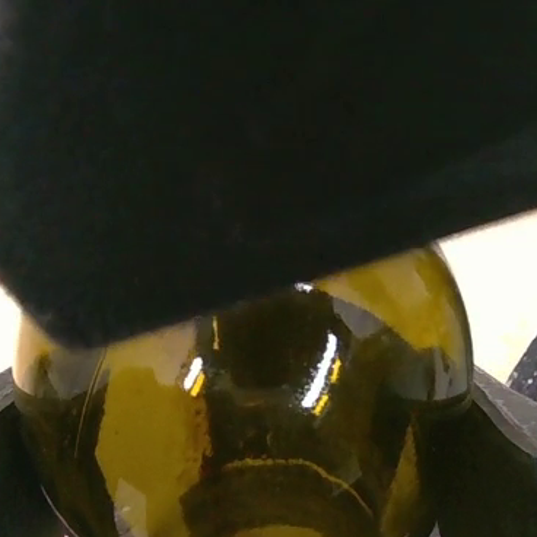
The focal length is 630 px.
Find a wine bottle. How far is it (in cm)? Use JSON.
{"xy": [223, 432], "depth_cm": 8.7}
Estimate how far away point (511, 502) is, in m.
0.083
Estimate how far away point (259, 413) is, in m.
0.087
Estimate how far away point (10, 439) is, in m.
0.098
